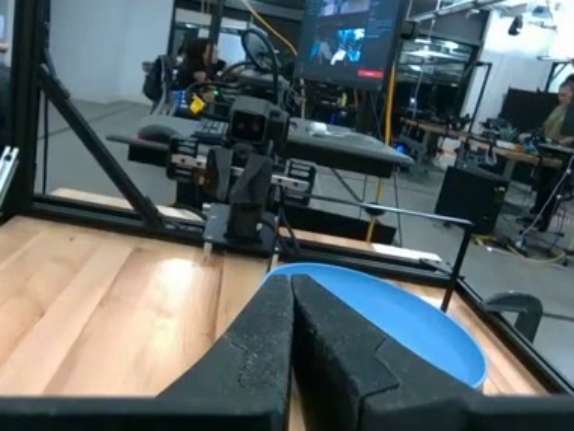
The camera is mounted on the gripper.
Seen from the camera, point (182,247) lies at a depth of 73.9cm.
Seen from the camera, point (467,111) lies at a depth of 494.2cm.
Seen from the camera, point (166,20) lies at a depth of 467.7cm.
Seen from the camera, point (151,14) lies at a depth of 465.1cm.
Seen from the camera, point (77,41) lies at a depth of 467.6cm.
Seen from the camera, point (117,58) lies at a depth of 473.4cm.
